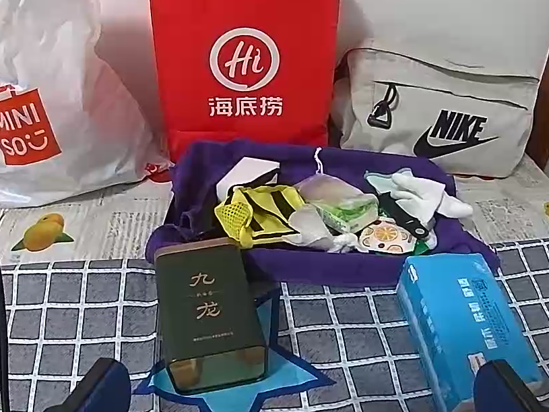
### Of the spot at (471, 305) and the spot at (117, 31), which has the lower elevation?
the spot at (471, 305)

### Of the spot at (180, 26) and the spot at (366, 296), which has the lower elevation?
the spot at (366, 296)

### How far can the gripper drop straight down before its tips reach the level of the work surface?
roughly 208 millimeters

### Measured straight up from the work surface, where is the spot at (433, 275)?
roughly 56 millimeters

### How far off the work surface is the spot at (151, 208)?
roughly 0 millimeters

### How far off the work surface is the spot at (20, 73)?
roughly 196 millimeters

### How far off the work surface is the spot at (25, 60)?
roughly 208 millimeters

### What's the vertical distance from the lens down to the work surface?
roughly 323 millimeters

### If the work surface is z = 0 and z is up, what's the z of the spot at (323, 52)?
roughly 169 millimeters

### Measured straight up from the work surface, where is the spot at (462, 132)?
roughly 75 millimeters

